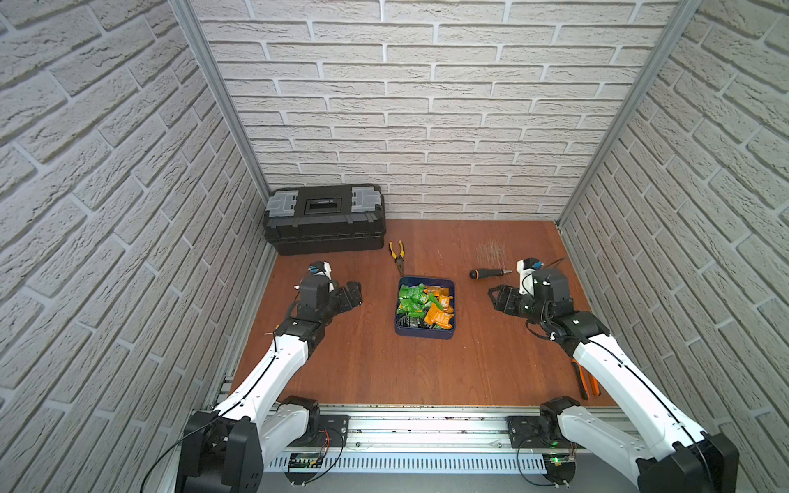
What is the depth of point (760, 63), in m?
0.561
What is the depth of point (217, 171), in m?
0.869
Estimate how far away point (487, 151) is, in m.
1.028
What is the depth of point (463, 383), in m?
0.835
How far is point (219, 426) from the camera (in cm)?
42.7
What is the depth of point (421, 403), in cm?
80.5
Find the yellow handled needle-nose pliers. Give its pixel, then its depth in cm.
(399, 260), 109.2 cm
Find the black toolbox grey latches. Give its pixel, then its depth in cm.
(329, 219), 99.6 cm
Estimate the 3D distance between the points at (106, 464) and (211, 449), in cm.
31.4
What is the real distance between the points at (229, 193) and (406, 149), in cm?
58.7
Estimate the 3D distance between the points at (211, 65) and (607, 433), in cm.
124.9
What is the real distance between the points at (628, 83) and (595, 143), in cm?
18.8
